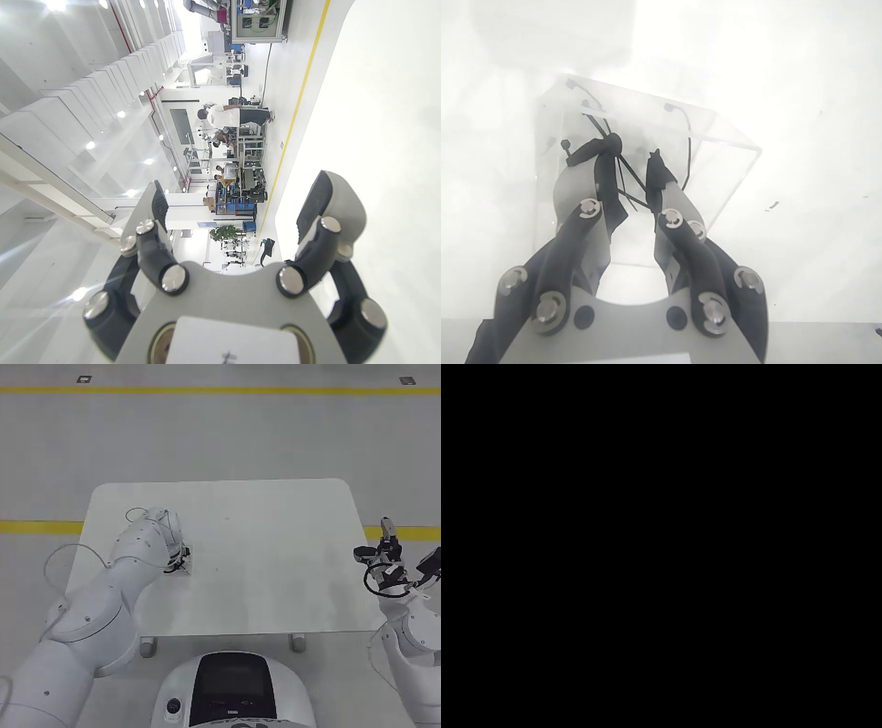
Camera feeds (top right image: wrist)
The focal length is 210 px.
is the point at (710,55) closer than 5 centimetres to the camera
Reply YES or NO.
NO
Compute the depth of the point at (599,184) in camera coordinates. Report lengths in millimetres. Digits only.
103
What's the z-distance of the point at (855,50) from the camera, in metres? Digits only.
0.123
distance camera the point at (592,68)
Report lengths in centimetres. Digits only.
10.1
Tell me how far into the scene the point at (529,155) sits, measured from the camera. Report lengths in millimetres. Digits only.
123
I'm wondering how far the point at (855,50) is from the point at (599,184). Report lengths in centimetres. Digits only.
15.1
